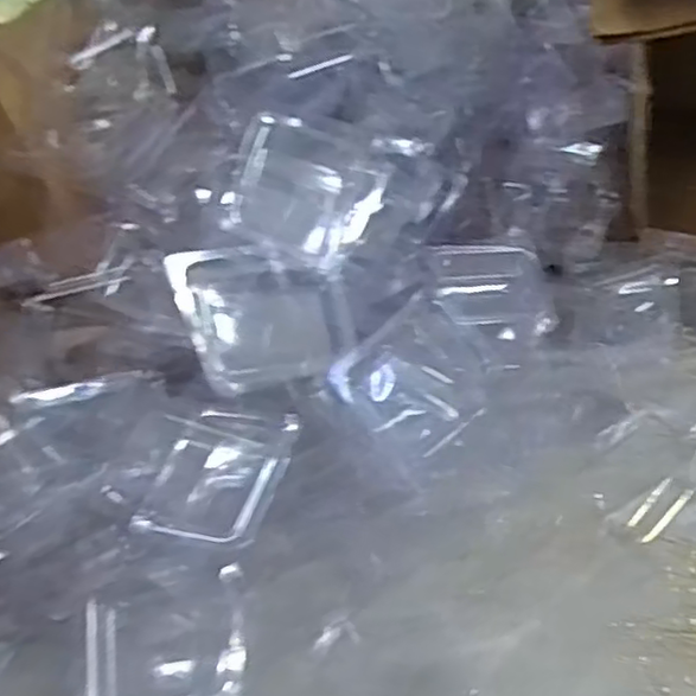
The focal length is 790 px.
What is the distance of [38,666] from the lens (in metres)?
0.50

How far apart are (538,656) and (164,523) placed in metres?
0.23

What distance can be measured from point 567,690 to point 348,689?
123 millimetres

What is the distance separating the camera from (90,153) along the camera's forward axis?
0.57 meters

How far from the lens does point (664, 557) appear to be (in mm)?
448

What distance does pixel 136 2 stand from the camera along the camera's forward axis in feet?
2.02

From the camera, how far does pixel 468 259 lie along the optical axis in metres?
0.58

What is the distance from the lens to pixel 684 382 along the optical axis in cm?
53.0

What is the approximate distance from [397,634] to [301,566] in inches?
3.18

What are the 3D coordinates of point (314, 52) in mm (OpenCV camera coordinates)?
(-16, -206, 587)

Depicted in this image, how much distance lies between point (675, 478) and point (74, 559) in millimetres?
384

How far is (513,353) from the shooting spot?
549 millimetres

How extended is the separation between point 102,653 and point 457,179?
0.42 m

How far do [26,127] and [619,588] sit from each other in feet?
1.63

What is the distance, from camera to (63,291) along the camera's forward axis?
552 millimetres

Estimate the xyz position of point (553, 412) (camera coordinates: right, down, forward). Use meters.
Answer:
(0.148, 0.047, 0.538)

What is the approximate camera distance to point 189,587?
0.49 meters

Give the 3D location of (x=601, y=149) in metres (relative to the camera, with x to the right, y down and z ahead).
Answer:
(0.222, -0.167, 0.661)
